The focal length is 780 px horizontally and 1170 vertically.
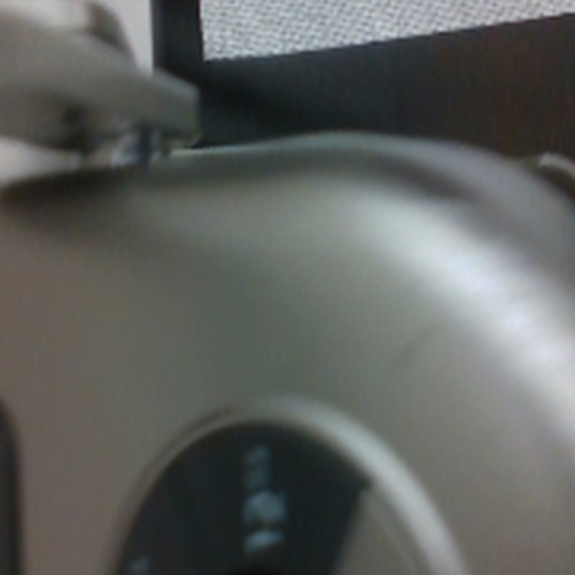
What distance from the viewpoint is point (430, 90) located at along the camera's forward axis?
46.2 cm

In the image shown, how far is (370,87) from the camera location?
458 mm

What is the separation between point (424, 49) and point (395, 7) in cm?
2.3

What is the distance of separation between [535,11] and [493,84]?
3.7 cm

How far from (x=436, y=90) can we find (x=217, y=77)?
0.128 meters

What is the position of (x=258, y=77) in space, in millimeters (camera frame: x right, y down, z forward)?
(-16, -80, 451)

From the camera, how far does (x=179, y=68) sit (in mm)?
444

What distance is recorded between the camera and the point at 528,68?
468 mm

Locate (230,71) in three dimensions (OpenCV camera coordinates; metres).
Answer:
(-0.033, -0.082, 0.449)

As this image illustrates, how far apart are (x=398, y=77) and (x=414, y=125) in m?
0.021

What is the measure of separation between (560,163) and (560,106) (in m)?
0.022

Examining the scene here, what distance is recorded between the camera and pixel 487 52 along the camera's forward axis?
465 millimetres

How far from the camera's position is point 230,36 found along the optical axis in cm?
44.9

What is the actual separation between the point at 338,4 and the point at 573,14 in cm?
13.9

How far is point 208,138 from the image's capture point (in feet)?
1.465

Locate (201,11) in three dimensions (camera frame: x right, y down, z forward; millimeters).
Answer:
(-49, -105, 447)

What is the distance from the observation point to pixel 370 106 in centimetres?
45.8

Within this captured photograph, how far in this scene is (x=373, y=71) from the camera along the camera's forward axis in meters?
0.458
